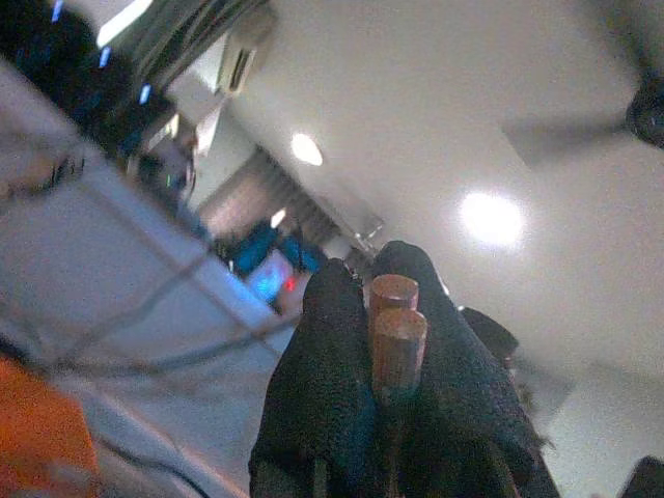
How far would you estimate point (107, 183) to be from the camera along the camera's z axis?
43.3 cm

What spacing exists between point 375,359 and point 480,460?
19mm

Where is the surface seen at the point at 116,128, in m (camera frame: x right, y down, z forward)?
(-0.250, -0.143, 0.474)

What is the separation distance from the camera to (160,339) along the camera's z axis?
468 millimetres

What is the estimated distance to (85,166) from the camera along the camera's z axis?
0.423 m

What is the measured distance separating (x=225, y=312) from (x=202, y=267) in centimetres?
6.0

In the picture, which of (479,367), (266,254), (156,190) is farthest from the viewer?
(266,254)

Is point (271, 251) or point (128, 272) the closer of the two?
point (128, 272)

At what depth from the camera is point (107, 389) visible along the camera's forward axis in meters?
0.463

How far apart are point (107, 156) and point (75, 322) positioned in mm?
179

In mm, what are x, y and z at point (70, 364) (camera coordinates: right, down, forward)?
(-282, 120, 442)

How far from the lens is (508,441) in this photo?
54 millimetres

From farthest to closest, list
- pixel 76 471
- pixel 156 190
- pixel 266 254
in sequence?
pixel 266 254
pixel 156 190
pixel 76 471

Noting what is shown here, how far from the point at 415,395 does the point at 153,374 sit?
48.2cm

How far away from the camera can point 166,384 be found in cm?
48.2

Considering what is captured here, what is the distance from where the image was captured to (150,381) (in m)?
0.476

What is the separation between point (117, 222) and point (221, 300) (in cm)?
14.0

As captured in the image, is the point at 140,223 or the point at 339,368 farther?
the point at 140,223

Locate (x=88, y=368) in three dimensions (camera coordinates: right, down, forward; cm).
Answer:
(-26.9, 12.7, 45.4)

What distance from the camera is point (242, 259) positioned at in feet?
1.805

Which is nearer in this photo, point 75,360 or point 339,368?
point 339,368

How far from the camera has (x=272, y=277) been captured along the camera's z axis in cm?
55.3

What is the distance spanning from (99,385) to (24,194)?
0.712ft
